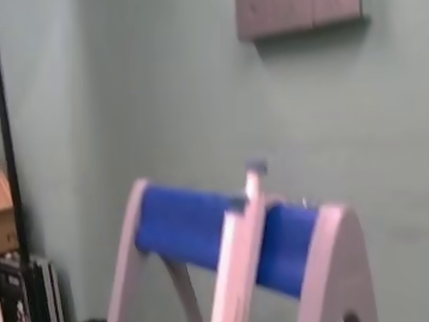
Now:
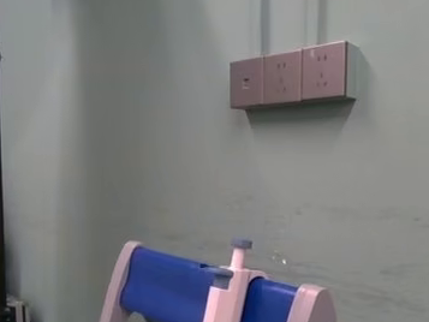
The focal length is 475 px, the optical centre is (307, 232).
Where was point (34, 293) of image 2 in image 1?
[58, 252]
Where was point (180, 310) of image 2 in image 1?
[196, 244]
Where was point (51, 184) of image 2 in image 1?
[63, 140]
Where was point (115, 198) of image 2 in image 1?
[128, 149]
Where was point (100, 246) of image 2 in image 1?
[117, 199]
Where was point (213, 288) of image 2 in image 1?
[228, 216]
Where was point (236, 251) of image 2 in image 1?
[250, 175]
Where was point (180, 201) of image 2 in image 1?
[193, 146]
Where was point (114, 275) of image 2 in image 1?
[127, 216]
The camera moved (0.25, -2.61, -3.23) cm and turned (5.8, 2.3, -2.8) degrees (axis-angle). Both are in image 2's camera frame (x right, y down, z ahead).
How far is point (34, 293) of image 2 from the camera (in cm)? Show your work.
Match in image 1: (58, 252)
Lens distortion: small
Without the rotation = (58, 252) rotated by (-5.8, -2.3, 2.8) degrees = (29, 288)
Disparity in x = 29 − 34 = -5 px, too small to triangulate
Depth by eye ≈ 156.4 cm
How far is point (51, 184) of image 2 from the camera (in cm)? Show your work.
Match in image 1: (63, 140)
Lens distortion: small
Without the rotation = (63, 140) rotated by (-5.8, -2.3, 2.8) degrees = (46, 175)
Disparity in y = 175 − 184 = -9 px, too small to triangulate
Depth by eye ≈ 143.3 cm
